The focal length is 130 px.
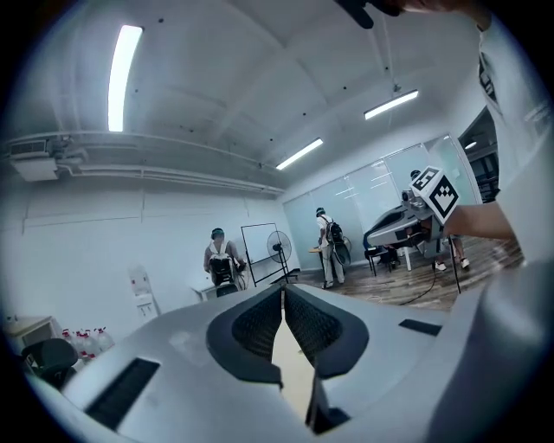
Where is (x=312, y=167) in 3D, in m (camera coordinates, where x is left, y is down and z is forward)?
(-0.970, -1.591, 3.631)

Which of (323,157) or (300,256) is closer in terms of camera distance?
(323,157)

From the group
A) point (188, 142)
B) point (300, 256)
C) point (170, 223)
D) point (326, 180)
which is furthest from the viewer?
point (300, 256)

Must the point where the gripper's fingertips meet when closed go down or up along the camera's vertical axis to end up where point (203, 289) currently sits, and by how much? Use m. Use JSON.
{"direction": "down", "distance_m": 0.992}

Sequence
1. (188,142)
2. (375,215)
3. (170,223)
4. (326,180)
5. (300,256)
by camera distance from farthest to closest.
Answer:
(300,256) > (326,180) > (375,215) > (170,223) > (188,142)

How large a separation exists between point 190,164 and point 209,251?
2.129 m

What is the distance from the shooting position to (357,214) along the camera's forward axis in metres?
2.966

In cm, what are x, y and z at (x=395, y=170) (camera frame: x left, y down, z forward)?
(-270.3, -119.8, 233.7)

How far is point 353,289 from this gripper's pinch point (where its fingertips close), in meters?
2.422

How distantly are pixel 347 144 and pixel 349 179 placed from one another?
0.992m

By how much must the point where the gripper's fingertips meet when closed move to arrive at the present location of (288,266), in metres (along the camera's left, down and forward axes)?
(-0.281, 1.333, 3.712)

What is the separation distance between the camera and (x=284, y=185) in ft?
13.967

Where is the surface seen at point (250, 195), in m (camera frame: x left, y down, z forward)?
(0.821, -0.755, 3.672)

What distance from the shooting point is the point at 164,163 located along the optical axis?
2061 mm

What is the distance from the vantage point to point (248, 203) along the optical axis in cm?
354.5

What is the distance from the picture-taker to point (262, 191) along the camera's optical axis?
12.117 ft

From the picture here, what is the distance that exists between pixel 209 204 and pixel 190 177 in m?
0.767

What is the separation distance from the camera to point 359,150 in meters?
2.798

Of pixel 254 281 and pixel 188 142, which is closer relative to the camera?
pixel 188 142

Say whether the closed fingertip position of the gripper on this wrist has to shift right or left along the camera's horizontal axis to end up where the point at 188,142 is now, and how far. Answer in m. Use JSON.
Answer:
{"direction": "left", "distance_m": 1.389}

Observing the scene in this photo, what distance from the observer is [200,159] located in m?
2.643

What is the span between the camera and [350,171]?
2999 millimetres

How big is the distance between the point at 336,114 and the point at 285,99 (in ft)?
4.394

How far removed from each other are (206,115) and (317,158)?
296.4cm

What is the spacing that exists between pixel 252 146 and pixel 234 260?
110.23 inches

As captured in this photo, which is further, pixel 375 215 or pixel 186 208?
pixel 375 215

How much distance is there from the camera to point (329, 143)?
10.598 feet
